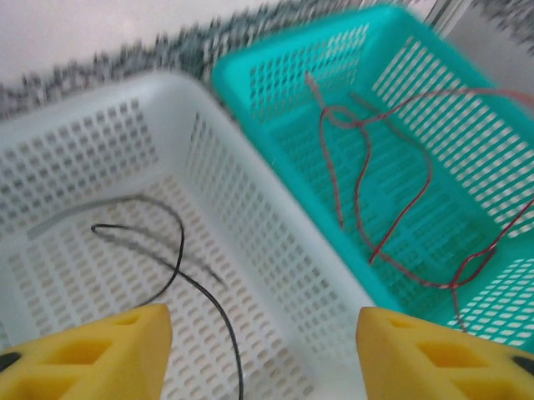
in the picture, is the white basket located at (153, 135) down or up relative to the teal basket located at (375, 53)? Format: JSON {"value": "down"}
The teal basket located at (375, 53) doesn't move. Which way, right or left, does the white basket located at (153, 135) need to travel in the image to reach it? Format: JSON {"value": "right"}
